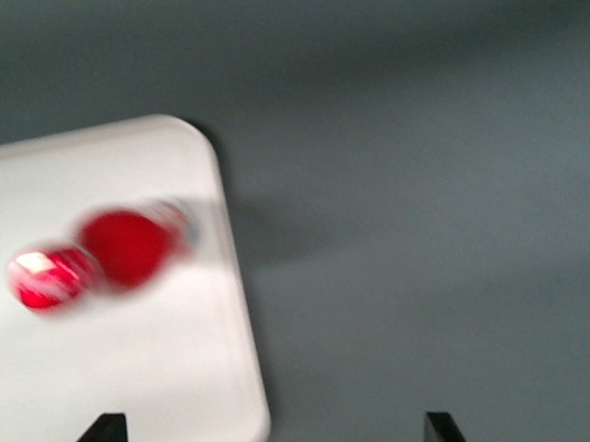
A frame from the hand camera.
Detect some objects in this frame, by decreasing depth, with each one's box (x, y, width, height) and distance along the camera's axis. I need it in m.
1. red ball: [76, 210, 105, 81], 0.262 m
2. red bottle: [8, 202, 183, 108], 0.257 m

